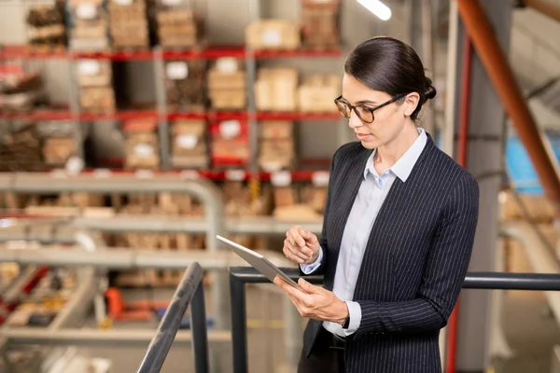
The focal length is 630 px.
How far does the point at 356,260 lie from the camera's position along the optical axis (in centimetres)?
161

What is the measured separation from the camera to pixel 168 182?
3.81 m

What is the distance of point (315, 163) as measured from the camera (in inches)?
303

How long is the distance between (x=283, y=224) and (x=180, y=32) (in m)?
3.65

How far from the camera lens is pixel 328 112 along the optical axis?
658 centimetres

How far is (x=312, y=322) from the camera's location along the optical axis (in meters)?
1.80

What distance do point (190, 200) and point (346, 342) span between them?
216 inches

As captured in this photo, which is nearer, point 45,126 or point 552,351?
point 552,351

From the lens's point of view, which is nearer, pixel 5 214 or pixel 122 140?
pixel 5 214

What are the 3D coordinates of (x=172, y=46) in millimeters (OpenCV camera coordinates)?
(-1149, -1497, 6715)

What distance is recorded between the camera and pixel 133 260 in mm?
2844

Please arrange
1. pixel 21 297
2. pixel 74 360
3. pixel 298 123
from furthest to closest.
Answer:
pixel 298 123, pixel 21 297, pixel 74 360

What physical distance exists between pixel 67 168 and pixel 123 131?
798 mm

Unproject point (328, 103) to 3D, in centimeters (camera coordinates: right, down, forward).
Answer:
(50, -86, 652)

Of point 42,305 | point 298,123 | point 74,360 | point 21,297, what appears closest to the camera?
point 74,360

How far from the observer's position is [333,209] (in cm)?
170

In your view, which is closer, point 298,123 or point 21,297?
point 21,297

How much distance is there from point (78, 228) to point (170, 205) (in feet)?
10.8

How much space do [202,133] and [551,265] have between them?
4.06 m

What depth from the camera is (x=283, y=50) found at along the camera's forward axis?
6586 millimetres

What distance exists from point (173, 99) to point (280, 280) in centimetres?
564

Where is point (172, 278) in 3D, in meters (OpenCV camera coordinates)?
(-1.20, 1.03, 7.03)

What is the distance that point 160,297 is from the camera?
7.03 metres
